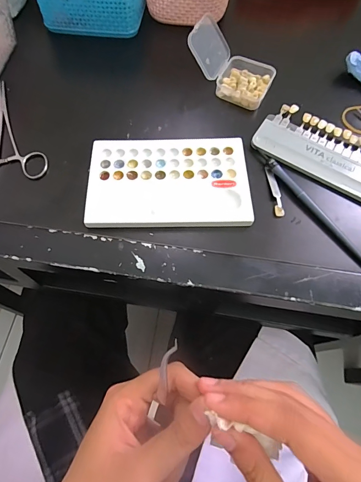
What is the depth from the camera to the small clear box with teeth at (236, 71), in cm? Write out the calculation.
Edge pixels: (188, 35), (264, 97)
Real size parallel to the image plane: about 10.8 cm
Size in the image = sqrt((264 - 188)^2 + (97 - 35)^2) = 98 px
Focal length: about 330 px
Depth = focal length * real size / size in the image = 330 * 10.8 / 98 = 36.4 cm
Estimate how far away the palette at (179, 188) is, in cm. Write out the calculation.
Edge pixels: (86, 186), (249, 183)
Real size parallel to the image plane: about 15.9 cm
Size in the image = sqrt((249 - 86)^2 + (186 - 183)^2) = 163 px
Depth = focal length * real size / size in the image = 330 * 15.9 / 163 = 32.2 cm
